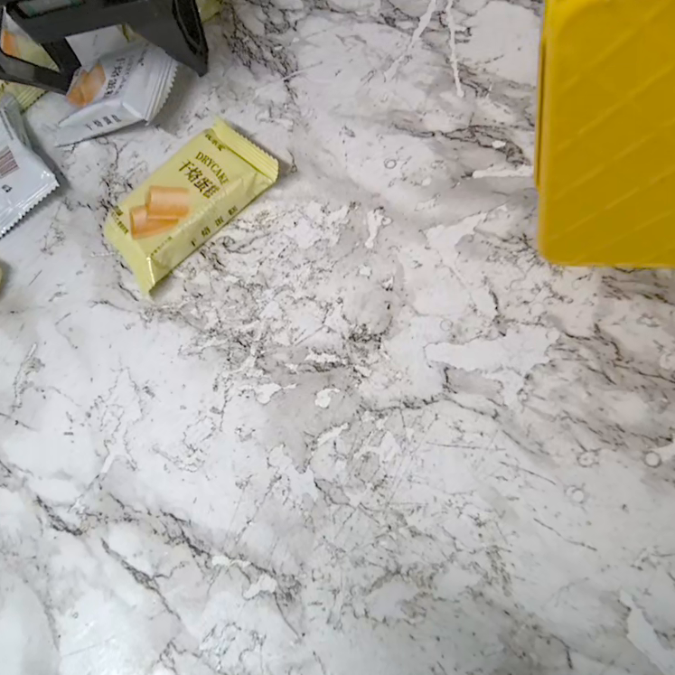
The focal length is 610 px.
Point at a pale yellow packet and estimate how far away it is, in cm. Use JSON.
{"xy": [216, 175], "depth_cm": 29.7}
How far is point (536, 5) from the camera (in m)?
0.31
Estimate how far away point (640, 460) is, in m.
0.21
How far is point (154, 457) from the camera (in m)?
0.26
